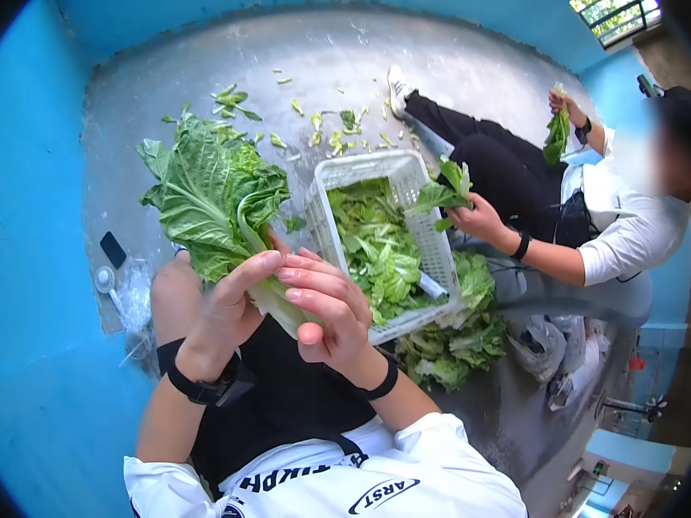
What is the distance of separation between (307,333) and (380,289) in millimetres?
662

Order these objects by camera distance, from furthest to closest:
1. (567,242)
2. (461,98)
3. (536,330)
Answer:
(461,98), (536,330), (567,242)

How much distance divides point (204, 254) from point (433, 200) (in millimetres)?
475

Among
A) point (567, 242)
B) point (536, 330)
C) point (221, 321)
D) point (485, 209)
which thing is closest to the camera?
point (221, 321)

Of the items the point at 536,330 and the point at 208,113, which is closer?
the point at 208,113

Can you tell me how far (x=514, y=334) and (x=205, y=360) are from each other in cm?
138.7

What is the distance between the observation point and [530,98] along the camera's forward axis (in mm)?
1543

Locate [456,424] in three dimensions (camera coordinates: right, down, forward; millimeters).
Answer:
(166, 244, 313)

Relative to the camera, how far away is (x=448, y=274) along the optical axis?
2.613ft

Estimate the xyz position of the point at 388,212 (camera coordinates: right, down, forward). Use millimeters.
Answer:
(159, -172, 971)

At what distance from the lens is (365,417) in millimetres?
386

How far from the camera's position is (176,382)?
0.23 meters

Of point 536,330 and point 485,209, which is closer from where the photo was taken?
point 485,209

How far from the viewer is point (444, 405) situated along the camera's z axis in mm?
1111

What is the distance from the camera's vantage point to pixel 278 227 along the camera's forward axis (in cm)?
94.8

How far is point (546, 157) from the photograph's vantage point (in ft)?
2.00

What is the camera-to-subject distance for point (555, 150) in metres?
0.57

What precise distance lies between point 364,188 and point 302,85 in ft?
1.86

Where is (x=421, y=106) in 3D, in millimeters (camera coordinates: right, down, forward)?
(330, -660, 980)

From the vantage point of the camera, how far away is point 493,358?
0.94m

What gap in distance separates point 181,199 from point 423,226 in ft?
2.63

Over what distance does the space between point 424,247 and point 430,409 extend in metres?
0.63

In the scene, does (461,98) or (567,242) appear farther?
(461,98)
